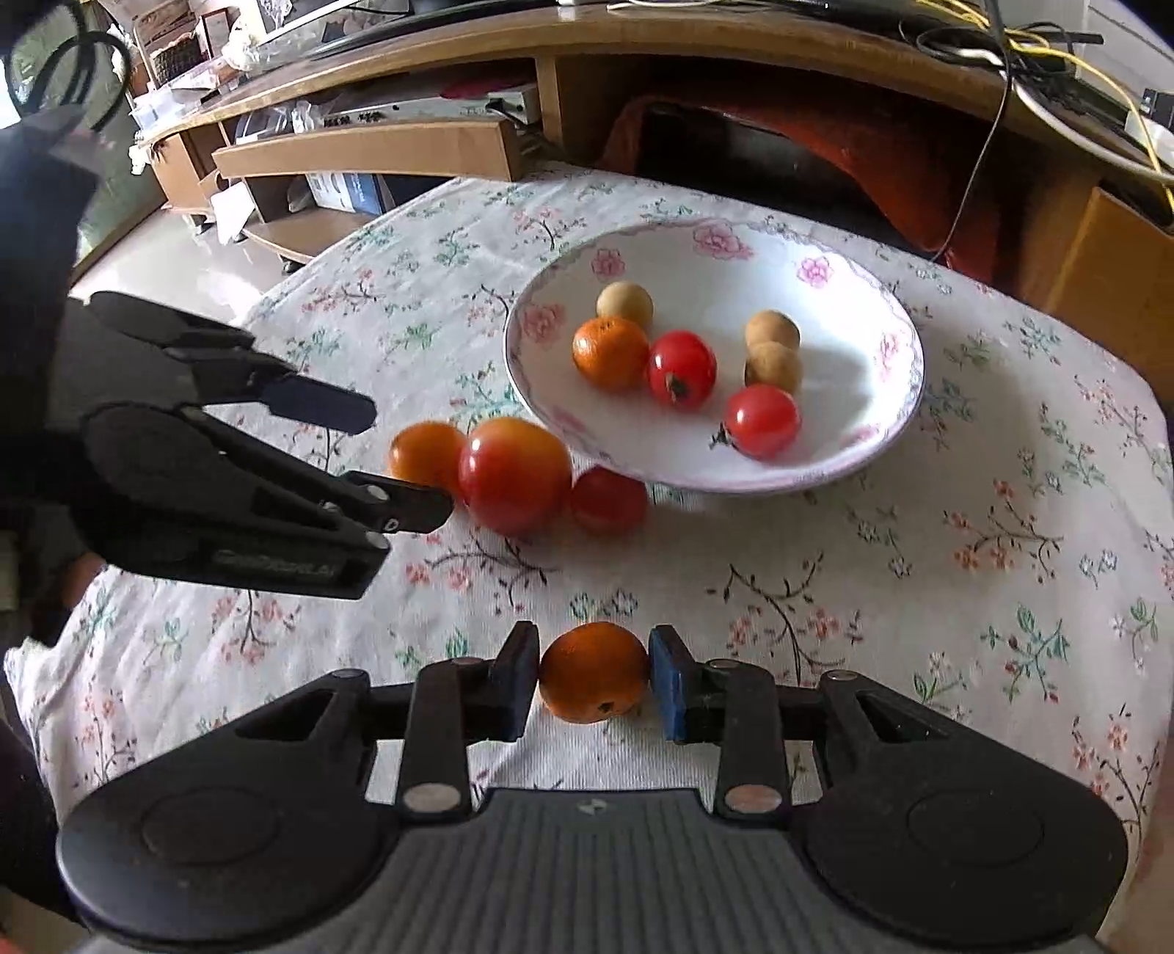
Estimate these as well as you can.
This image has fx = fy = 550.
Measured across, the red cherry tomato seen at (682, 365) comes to 2.7 centimeters.
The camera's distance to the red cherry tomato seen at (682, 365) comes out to 20.7 centimeters.
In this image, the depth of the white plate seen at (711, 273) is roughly 27.0 centimeters.
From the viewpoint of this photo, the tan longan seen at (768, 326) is 22.1 centimeters away.
